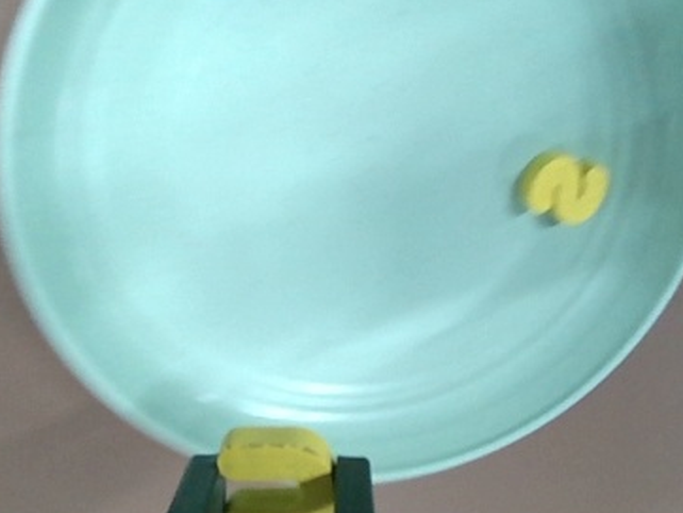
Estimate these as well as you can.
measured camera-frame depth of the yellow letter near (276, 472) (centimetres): 15
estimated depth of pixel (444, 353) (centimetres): 25
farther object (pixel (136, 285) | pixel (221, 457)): pixel (136, 285)
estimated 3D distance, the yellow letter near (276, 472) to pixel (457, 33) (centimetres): 13
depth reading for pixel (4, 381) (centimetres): 23
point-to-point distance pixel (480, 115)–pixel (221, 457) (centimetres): 13
